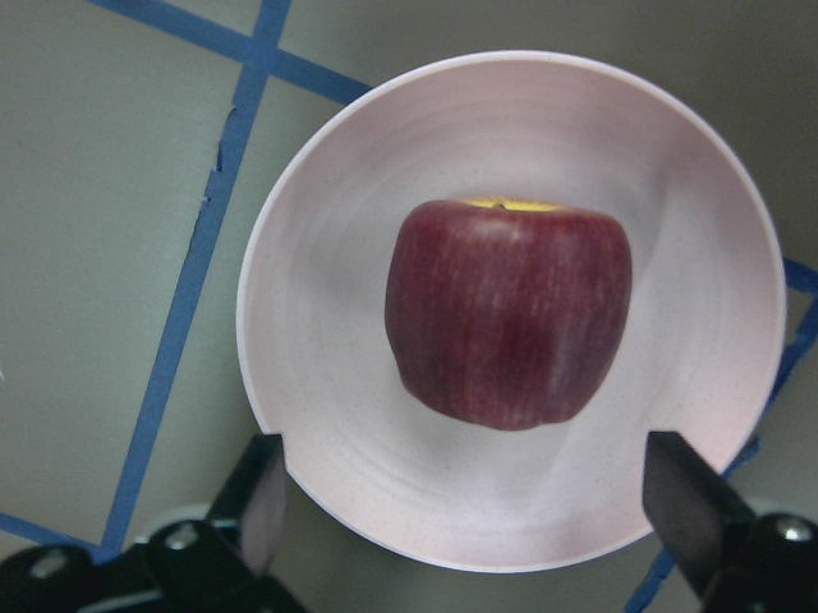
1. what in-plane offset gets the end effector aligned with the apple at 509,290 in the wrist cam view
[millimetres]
12 mm right, then 42 mm up
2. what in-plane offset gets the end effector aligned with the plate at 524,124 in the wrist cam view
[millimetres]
24 mm right, then 89 mm up
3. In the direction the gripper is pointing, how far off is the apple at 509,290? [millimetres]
7 mm
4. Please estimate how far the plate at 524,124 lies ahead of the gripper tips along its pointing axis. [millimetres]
73 mm
